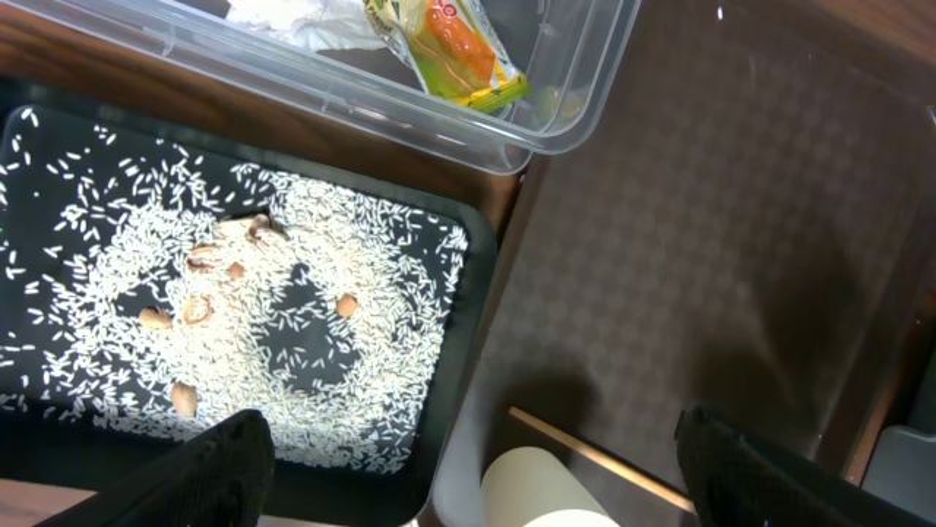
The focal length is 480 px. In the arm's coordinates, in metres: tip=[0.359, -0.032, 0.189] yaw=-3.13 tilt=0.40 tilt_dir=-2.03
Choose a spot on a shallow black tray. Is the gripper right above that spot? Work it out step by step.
Shallow black tray: pixel (69, 456)
Where the gripper would land: (407, 286)
Error right in the image ≈ -0.184 m
Error up in the image ≈ -0.088 m
Image right, in the arm's axes = (cos(yaw), sin(yaw)) = (cos(-3.13), sin(-3.13)) = (-1.000, -0.012)
Image up, in the arm's axes = (-sin(yaw), cos(yaw)) = (0.012, -1.000)
Move = error right · image right + error up · image up = -0.184 · (-1.000, -0.012) + (-0.088) · (0.012, -1.000) = (0.183, 0.090) m
Target = tip + move = (0.359, -0.032) + (0.183, 0.090) = (0.542, 0.058) m
Length of the move = √(0.183² + 0.090²) = 0.204 m
Lined up (within 0.02 m)? 0.204 ≥ 0.02, so no
